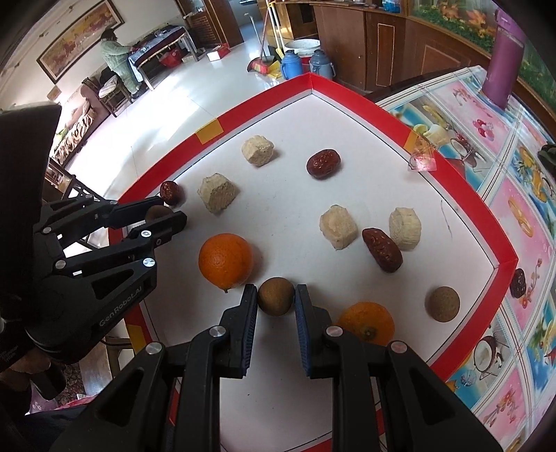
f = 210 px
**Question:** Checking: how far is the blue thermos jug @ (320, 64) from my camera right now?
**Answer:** 41.7 in

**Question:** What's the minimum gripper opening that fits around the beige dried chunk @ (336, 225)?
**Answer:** 1.0 in

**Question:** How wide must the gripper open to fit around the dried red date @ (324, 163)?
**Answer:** 0.7 in

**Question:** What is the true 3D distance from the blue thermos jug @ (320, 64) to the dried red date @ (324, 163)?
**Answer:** 56.4 in

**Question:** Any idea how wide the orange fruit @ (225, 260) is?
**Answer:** 1.3 in

